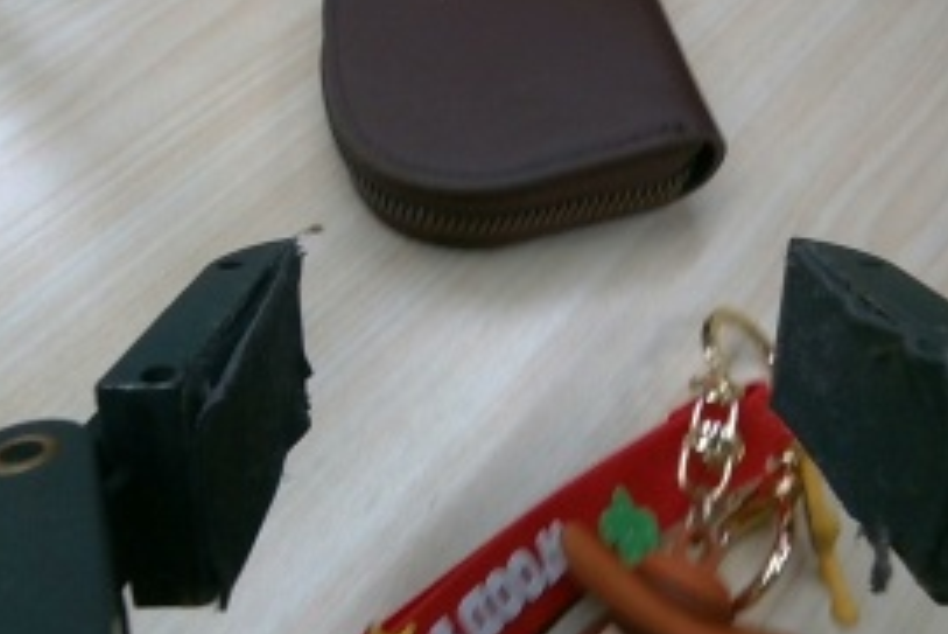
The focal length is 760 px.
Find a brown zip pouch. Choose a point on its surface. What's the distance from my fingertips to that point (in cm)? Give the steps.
Where the fingertips would meet: pixel (543, 285), depth ~ 11.4 cm
Brown zip pouch: pixel (498, 61), depth ~ 18.3 cm
Forward = object depth - fingertip depth = 18.3 - 11.4 = 6.9 cm
Right of the fingertips ~ -0.5 cm
Down from the fingertips ~ -4.9 cm
Straight-line distance = sqrt(forward**2 + right**2 + down**2) = sqrt(6.9**2 + (-0.5)**2 + (-4.9)**2) = 8.5 cm
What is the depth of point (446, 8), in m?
0.195
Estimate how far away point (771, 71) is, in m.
0.213
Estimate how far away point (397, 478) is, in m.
0.146
